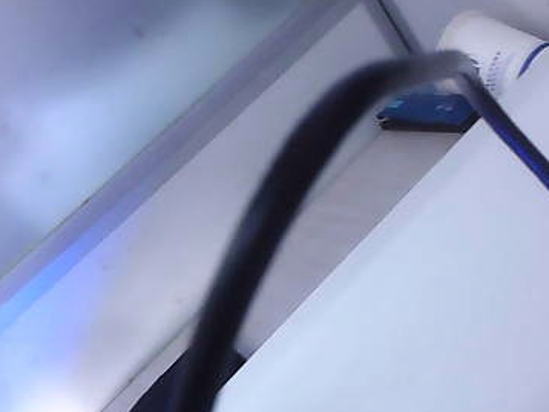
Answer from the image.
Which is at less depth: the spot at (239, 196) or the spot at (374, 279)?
the spot at (374, 279)
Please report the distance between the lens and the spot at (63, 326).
26in
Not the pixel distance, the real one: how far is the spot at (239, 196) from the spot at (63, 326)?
9in
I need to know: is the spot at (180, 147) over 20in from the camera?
yes
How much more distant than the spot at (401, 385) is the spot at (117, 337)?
13in
